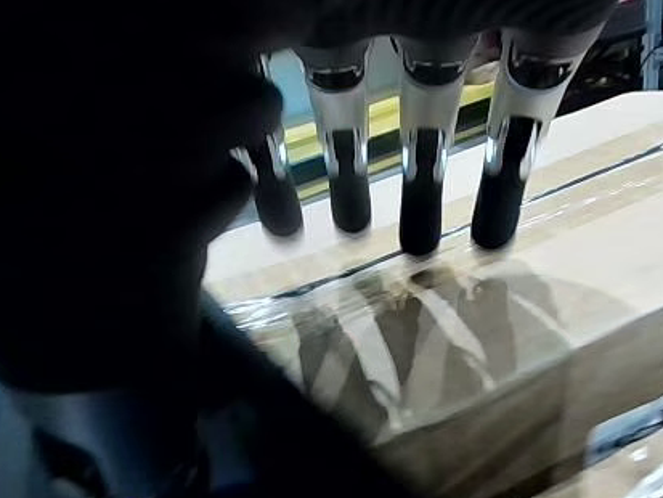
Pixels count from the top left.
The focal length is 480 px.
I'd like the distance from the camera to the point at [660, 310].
9.8 cm from the camera.
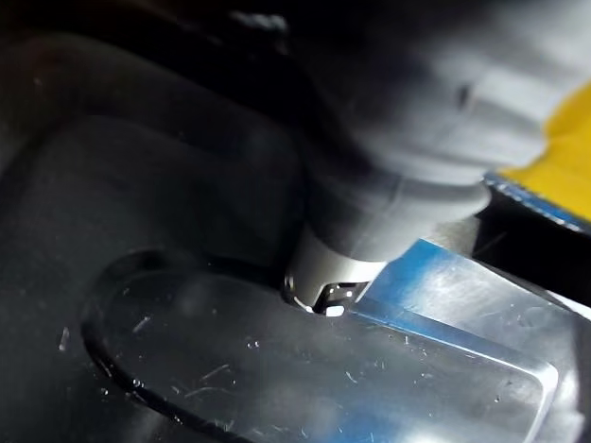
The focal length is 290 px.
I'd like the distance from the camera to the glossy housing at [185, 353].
11.0 cm from the camera.
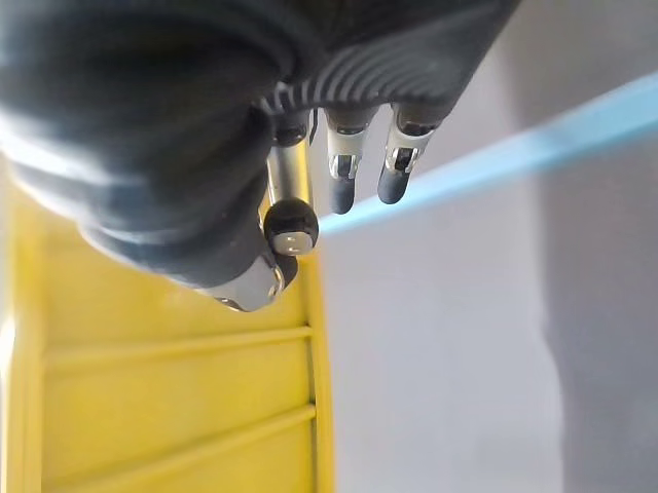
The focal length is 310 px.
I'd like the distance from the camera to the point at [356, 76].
6.8 cm from the camera.
